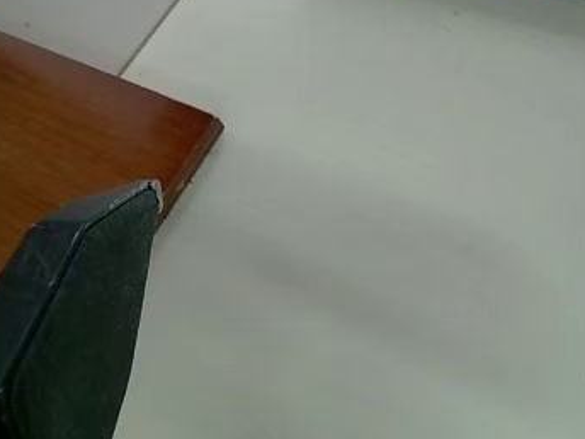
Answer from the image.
Prompt: Camera distance of the spot at [228, 60]? Use centimetres. Answer in JSON.
Response: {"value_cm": 28.9}

Prompt: Give the depth of the spot at [425, 4] relative to the camera. Use centimetres. Answer in JSON.
Response: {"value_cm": 27.4}

Prompt: Pick the nearer of the spot at [9, 138] and the spot at [29, 250]. Answer in JSON.
Response: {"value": "spot at [29, 250]"}

Prompt: Quick sanity check: the spot at [215, 4] more than 14 cm out from the camera? Answer in JSON.
Response: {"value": true}

Prompt: Under 10 cm from the camera, the spot at [420, 233]? Answer in JSON.
Response: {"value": false}

Prompt: Determine whether the spot at [257, 34] is positioned at a distance of less than 37 cm from the camera. Answer in JSON.
Response: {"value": true}

Prompt: How far does the spot at [228, 60] sit from the spot at [425, 4]? Use centimetres. Answer in JSON.
Response: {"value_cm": 8.7}

